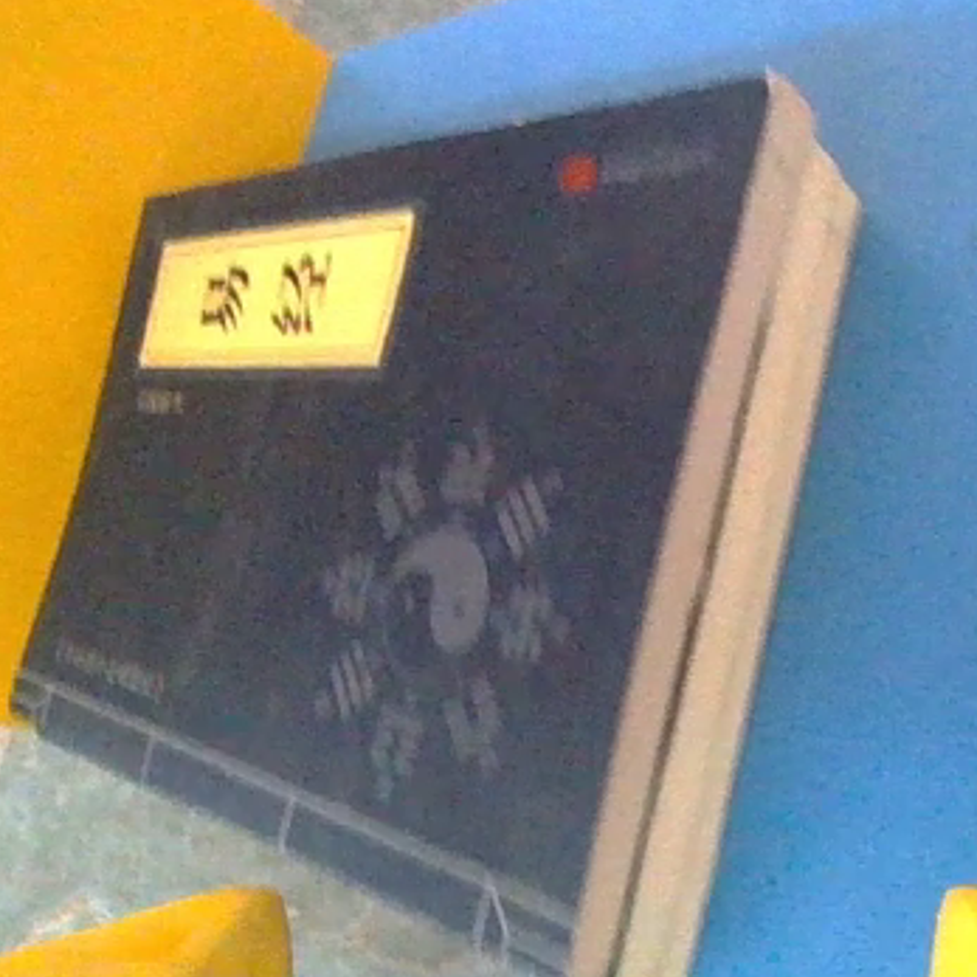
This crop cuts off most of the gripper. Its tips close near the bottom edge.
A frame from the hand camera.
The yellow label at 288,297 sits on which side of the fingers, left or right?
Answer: Left.
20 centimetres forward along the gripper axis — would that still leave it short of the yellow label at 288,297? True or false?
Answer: False.
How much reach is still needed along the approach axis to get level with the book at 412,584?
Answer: 9.0 centimetres.
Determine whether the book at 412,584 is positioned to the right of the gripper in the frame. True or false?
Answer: False.
